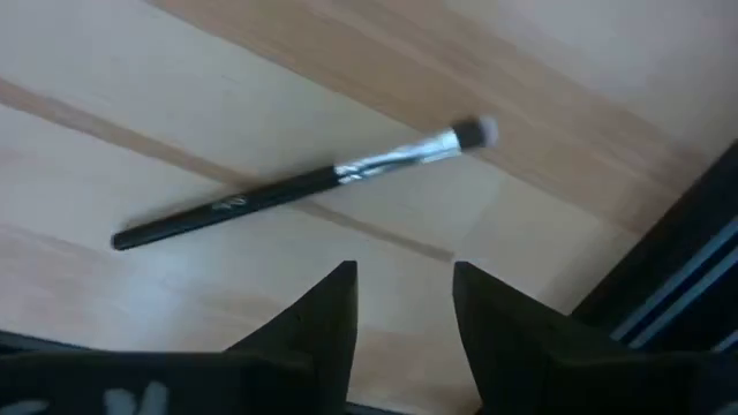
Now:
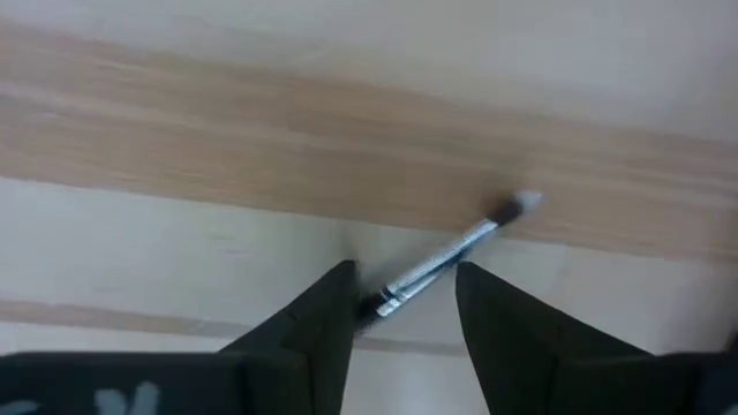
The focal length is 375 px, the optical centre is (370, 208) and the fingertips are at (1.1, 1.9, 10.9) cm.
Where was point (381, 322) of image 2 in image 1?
[337, 192]
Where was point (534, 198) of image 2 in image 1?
[496, 133]
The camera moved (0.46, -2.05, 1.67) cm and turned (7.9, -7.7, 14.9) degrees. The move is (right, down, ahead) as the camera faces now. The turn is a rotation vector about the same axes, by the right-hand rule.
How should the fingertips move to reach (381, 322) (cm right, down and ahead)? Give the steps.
Match in image 1: (337, 192)
Lens distortion: small
Corrected for the turn = (337, 192) rotated by (-7.9, 7.7, -14.9) degrees = (391, 246)
Disparity in y = 246 - 322 = -76 px
Pixels from centre = 246 - 208 = 38 px
Depth = (focal length * move down - pixels from centre * move ahead) / disparity = (375 * (-2.05) - 38 * 1.67) / (-76) = (-768.75 - 63.46) / (-76) = -832.21 / (-76) = 11.0 cm
Right of the camera = (x - centre x) * depth / focal length = (381 - 370) * 11.0 / 375 = 0.3 cm
Down from the camera = (y - centre y) * depth / focal length = (322 - 208) * 11.0 / 375 = 3.3 cm
From the fingertips = (right, down, depth) - fingertips = (0.3, 3.3, 11.0) - (1.1, 1.9, 10.9) = (-0.8, 1.4, 0.1) cm
Between the fingers? maybe
